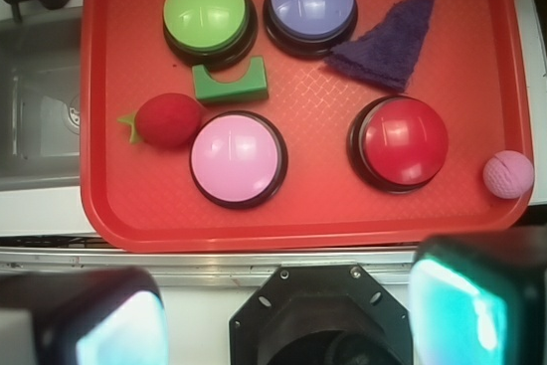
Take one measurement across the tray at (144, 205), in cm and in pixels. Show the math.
Real size ≈ 41.1 cm
Edge pixels: (82, 91), (525, 86)
Size in pixels = √((525 − 82)² + (91 − 86)²) = 443 px
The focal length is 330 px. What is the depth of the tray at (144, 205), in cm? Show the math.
Depth = focal length × real size / size in pixels = 330 × 41.1 / 443 = 30.6 cm
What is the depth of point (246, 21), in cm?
28.2
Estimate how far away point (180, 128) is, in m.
0.277
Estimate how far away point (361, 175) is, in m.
0.292
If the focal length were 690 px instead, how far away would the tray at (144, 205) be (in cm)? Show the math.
Depth = focal length × real size / size in pixels = 690 × 41.1 / 443 = 64.0 cm
